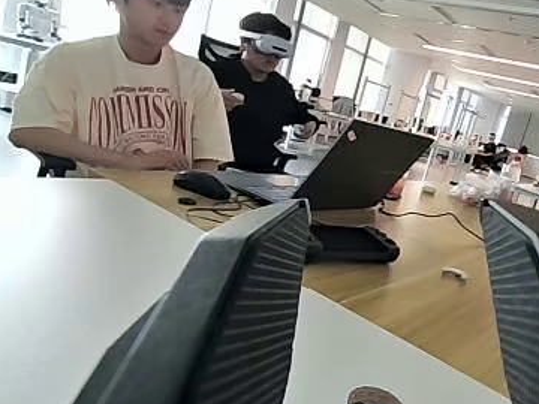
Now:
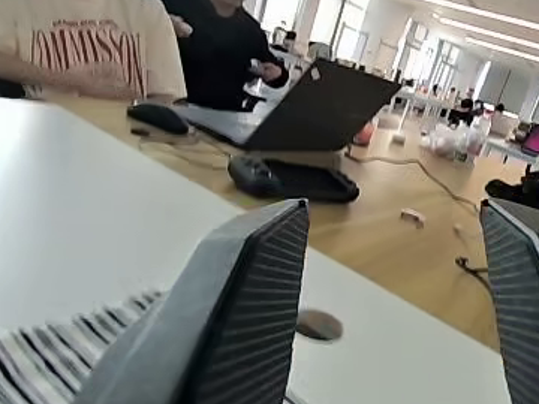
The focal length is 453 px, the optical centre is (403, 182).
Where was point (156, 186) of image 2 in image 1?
hidden
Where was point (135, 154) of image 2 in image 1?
[182, 224]
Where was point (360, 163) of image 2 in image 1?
[393, 218]
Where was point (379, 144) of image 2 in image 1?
[410, 196]
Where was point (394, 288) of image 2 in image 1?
[446, 356]
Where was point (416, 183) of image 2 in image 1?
[453, 237]
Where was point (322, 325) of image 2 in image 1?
out of view
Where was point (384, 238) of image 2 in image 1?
[428, 300]
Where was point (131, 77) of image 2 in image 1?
[172, 145]
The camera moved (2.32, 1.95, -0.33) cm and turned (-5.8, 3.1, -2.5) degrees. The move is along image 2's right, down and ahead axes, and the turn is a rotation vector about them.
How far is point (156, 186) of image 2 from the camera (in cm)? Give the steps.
Match in image 1: hidden, so can't triangulate
Depth ≈ 56.6 cm
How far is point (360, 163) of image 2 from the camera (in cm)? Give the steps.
Match in image 1: (393, 218)
Lens distortion: small
Without the rotation = (393, 218) rotated by (5.8, -3.1, 2.5) degrees = (368, 171)
Disparity in x = 368 - 360 = 8 px, too small to triangulate
Depth ≈ 101.1 cm
